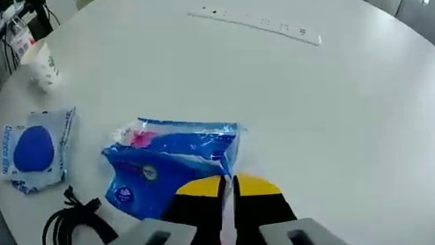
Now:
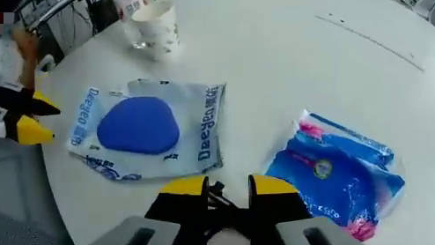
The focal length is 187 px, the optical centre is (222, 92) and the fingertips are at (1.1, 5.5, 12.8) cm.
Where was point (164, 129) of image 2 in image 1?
[45, 150]
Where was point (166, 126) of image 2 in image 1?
[46, 147]
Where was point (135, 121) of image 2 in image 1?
[30, 147]
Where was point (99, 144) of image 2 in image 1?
[16, 169]
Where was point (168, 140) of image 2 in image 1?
[47, 158]
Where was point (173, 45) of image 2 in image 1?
[53, 77]
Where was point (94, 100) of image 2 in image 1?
[10, 135]
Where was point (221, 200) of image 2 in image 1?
[73, 200]
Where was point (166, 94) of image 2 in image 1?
[46, 122]
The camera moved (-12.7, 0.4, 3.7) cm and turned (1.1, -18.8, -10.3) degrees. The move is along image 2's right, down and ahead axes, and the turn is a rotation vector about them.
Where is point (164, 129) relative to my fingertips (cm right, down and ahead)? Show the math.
Match in image 1: (45, 150)
Lens distortion: too large to triangulate
Depth by eye ≈ 18.7 cm
Right of the camera ≈ -6.1 cm
Down from the camera ≈ 3.9 cm
Offset = (right, down, depth) - fingertips = (-6.1, 3.9, 18.7) - (1.1, 5.5, 12.8) = (-7.2, -1.6, 5.9) cm
Between the fingers? no
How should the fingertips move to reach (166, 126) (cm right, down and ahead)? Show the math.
Match in image 1: (46, 147)
Lens distortion: too large to triangulate
Depth by eye ≈ 19.0 cm
Right of the camera ≈ -5.9 cm
Down from the camera ≈ 3.6 cm
Offset = (right, down, depth) - fingertips = (-5.9, 3.6, 19.0) - (1.1, 5.5, 12.8) = (-7.0, -1.9, 6.2) cm
Between the fingers? no
